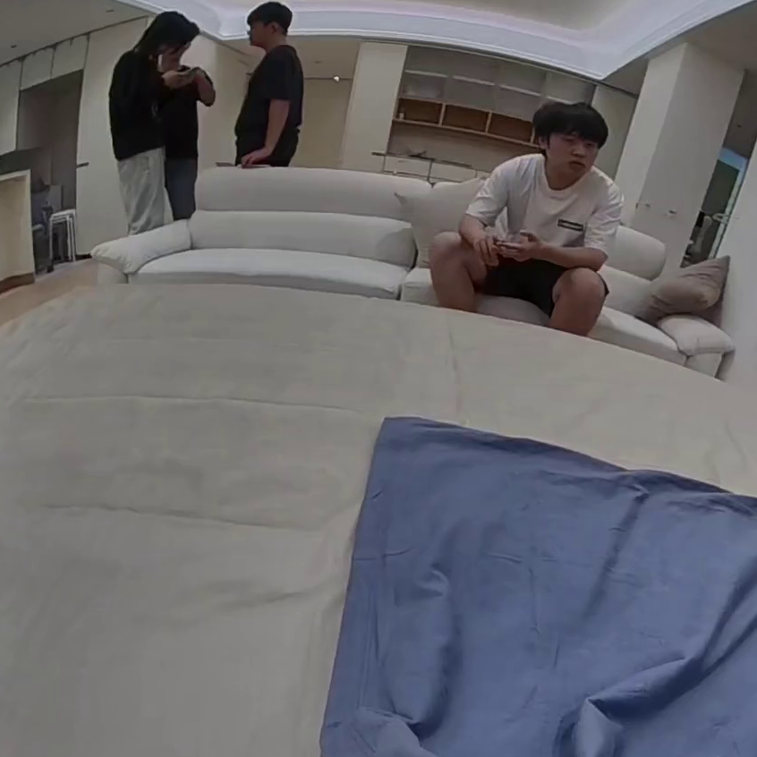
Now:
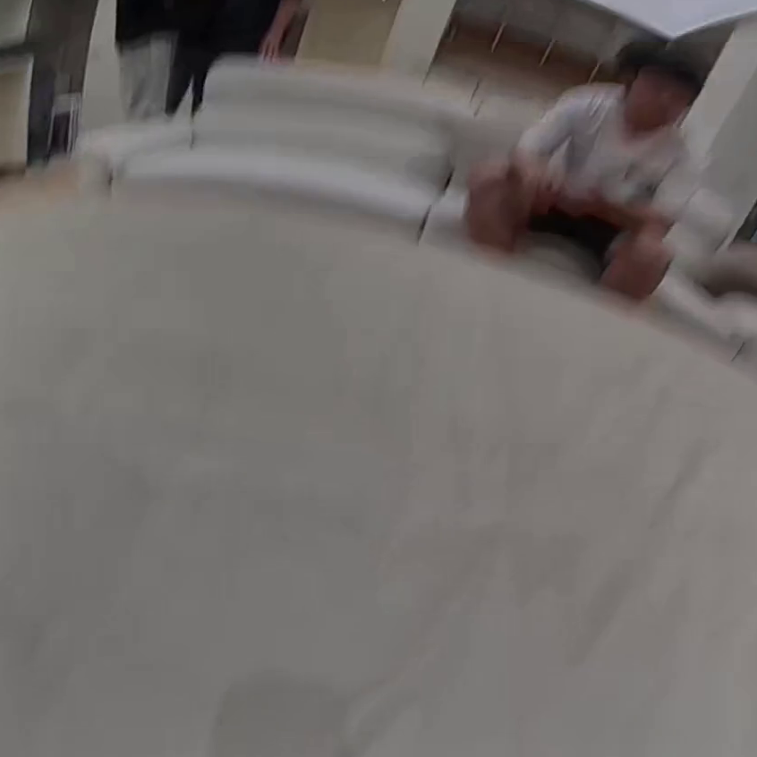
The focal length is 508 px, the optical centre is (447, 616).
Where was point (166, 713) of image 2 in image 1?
[287, 478]
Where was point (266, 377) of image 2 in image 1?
[315, 369]
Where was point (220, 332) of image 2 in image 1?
[280, 352]
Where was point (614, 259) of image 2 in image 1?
[558, 300]
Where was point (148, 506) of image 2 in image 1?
[263, 416]
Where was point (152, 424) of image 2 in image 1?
[254, 388]
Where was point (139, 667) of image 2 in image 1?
[270, 465]
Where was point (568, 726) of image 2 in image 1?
[505, 489]
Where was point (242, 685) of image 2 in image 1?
[326, 469]
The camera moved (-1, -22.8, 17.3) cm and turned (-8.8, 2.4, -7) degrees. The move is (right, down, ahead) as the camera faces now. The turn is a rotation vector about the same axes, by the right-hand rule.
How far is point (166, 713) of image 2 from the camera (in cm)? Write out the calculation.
Match in image 1: (287, 478)
Lens distortion: too large to triangulate
Depth ≈ 19.0 cm
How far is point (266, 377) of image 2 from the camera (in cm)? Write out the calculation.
Match in image 1: (315, 369)
Lens distortion: too large to triangulate
Depth ≈ 32.3 cm
